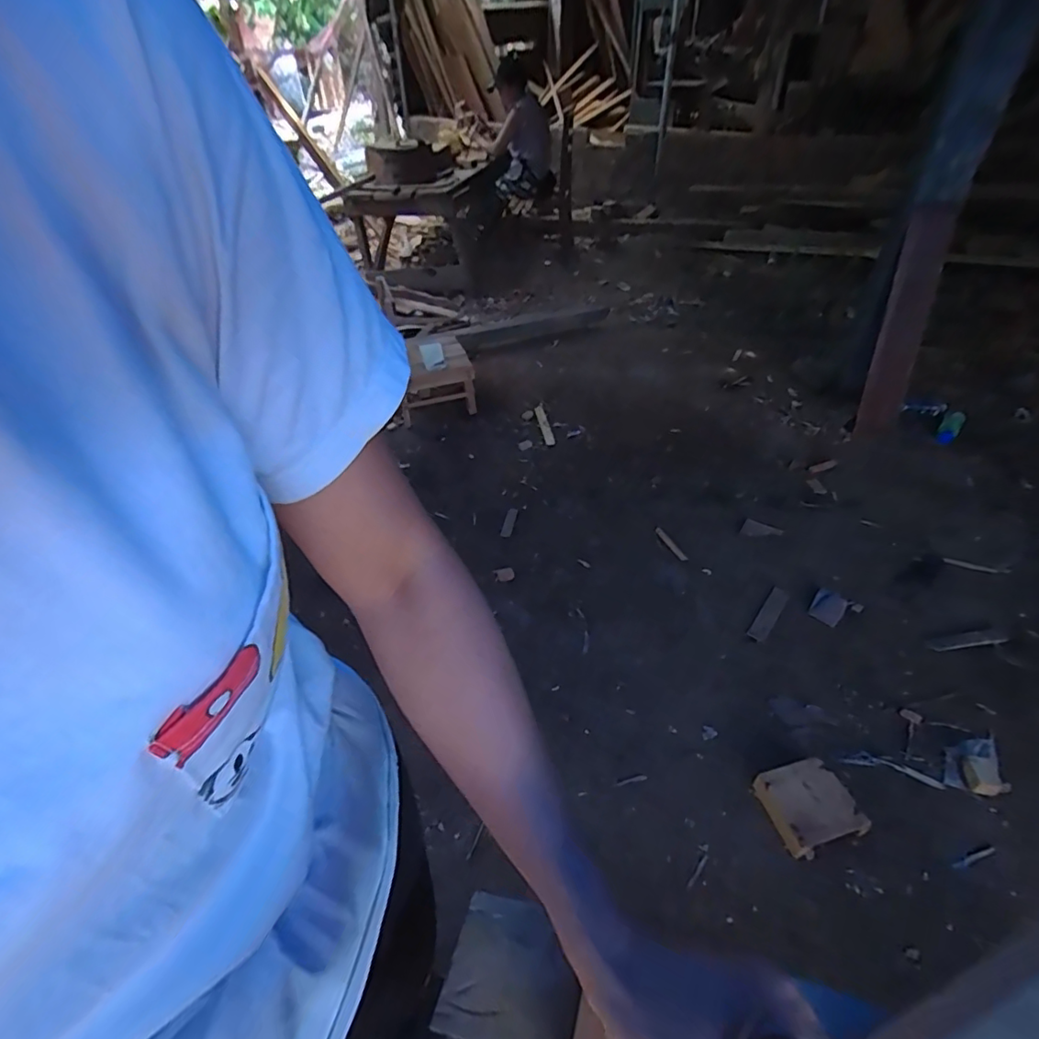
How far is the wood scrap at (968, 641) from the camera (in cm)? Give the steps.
Edge pixels: (927, 645), (1009, 635)
Actual span ≈ 21.4 cm
Span in pixels = √((1009 − 927)² + (645 − 635)²) = 83 px
Focal length ≈ 550 px
Depth = focal length × actual span / span in pixels = 550 × 21.4 / 83 = 141.8 cm
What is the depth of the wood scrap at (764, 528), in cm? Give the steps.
Edge pixels: (744, 522), (782, 535)
Actual span ≈ 13.0 cm
Span in pixels = √((782 − 744)² + (535 − 522)²) = 40 px
Depth = focal length × actual span / span in pixels = 550 × 13.0 / 40 = 178.8 cm
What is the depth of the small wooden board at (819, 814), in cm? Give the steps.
Edge pixels: (761, 773), (812, 858)
Actual span ≈ 20.2 cm
Span in pixels = √((812 − 761)² + (858 − 773)²) = 99 px
Depth = focal length × actual span / span in pixels = 550 × 20.2 / 99 = 112.2 cm
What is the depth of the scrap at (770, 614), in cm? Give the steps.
Edge pixels: (782, 589), (753, 641)
Actual span ≈ 16.2 cm
Span in pixels = √((782 − 753)² + (641 − 589)²) = 60 px
Depth = focal length × actual span / span in pixels = 550 × 16.2 / 60 = 148.5 cm
